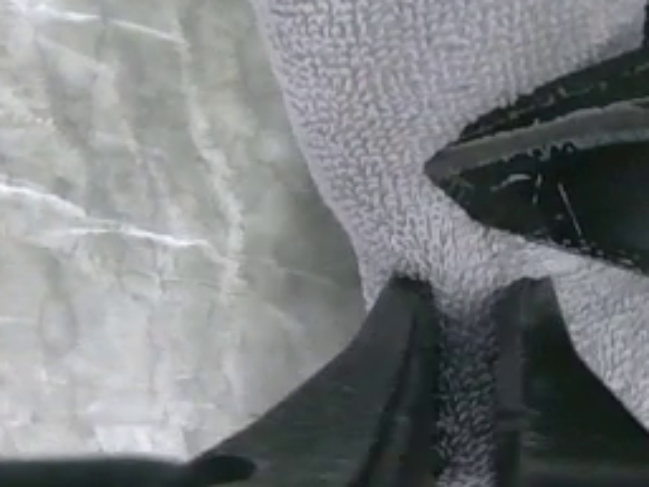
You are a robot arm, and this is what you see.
- distance from camera to the spot at (387, 182) (cm): 13.4
- the spot at (551, 213) depth estimate (cm): 12.7
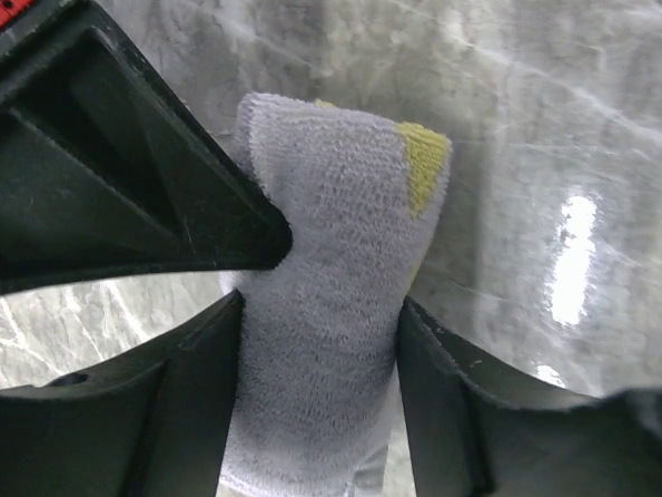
- distance from camera to the spot at (369, 192) (cm): 11.8
- the spot at (214, 184) depth estimate (cm): 11.2
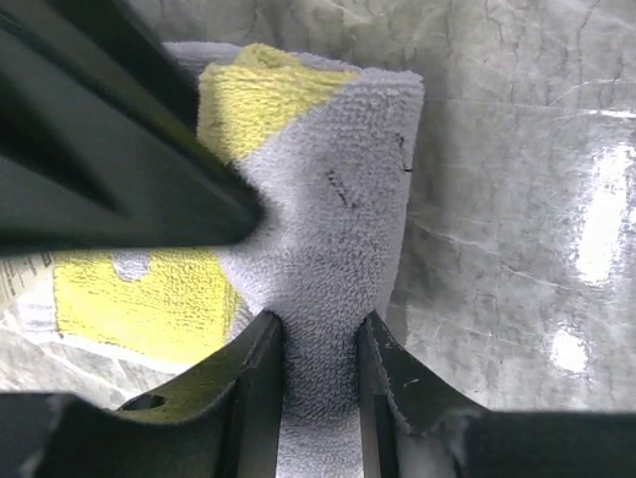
- distance from camera to the spot at (169, 208) (cm): 11.2
- the spot at (119, 352) depth estimate (cm): 20.9
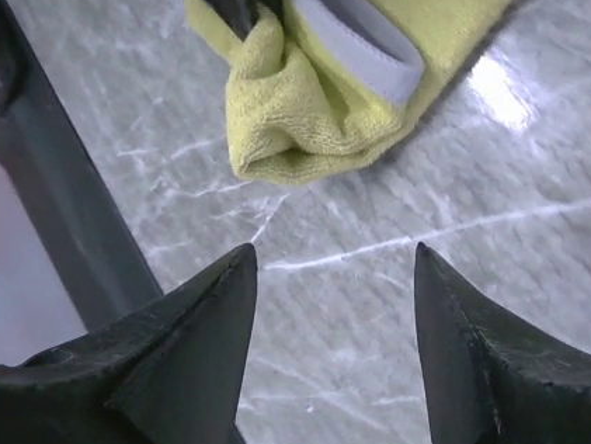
- distance from camera to the spot at (494, 427) (cm): 6.2
- the spot at (473, 364) depth estimate (cm): 7.4
